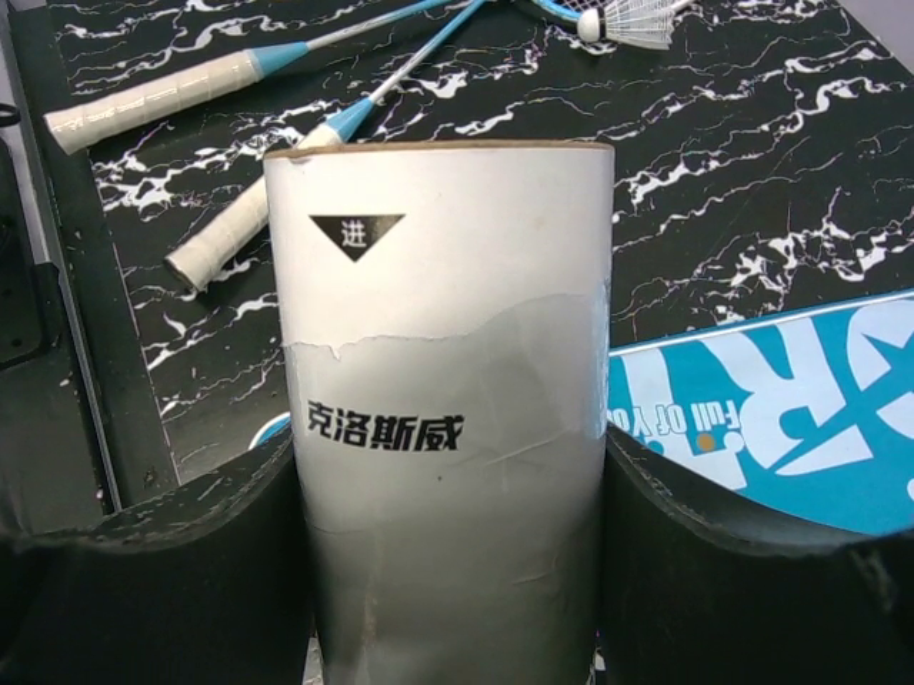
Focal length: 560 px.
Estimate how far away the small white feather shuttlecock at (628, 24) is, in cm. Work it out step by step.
Physical size ≈ 8.1 cm
Opposite edges: (577, 24), (671, 24)
Apparent size = 671 - 577 = 94 px
Distance = focal length × physical size / apparent size = 560 × 8.1 / 94 = 48.3 cm
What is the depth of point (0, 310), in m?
0.363
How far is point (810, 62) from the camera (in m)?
0.515
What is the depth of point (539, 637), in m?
0.093
